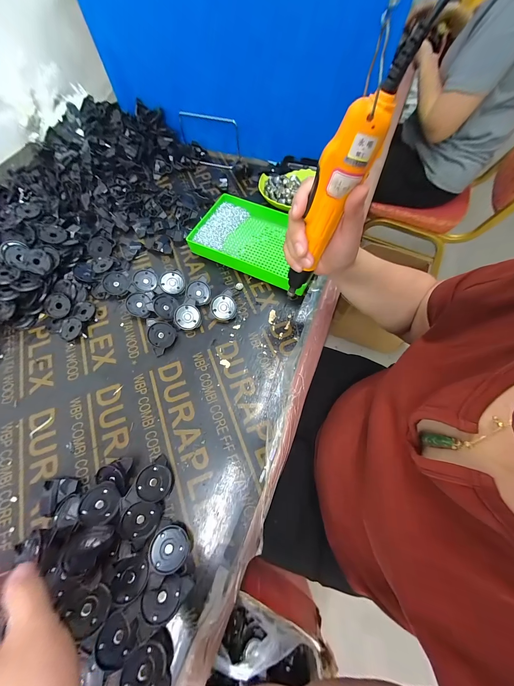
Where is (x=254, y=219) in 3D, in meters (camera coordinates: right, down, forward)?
(-0.004, -0.261, 0.507)

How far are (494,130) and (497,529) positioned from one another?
1.07 m

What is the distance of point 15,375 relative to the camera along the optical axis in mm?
390

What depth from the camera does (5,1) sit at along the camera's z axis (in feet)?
1.60

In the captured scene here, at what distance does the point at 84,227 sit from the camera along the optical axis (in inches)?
19.79

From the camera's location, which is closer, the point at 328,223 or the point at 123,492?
the point at 328,223

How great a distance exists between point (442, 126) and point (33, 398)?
1.27 m

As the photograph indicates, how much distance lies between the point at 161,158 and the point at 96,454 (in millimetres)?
654

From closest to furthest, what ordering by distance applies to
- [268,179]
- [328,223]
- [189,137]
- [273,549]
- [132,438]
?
[328,223] < [132,438] < [273,549] < [268,179] < [189,137]

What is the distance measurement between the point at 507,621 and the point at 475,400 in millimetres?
133

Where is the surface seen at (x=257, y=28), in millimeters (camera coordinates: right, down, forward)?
(1, -400, 304)

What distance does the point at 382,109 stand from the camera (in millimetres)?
186

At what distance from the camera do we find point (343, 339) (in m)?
1.16

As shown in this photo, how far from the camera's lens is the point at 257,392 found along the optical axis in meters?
0.37

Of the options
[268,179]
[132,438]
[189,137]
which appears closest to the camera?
[132,438]

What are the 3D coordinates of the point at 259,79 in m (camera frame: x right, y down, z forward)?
(0.004, -0.453, 0.411)

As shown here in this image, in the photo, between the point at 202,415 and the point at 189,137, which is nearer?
the point at 202,415

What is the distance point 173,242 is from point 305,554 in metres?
0.64

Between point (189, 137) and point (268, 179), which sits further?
point (189, 137)

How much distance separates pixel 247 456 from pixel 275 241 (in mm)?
397

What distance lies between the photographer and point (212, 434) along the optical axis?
0.35m

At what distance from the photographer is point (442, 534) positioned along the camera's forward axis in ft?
0.58

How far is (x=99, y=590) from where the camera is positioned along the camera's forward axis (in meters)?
0.25
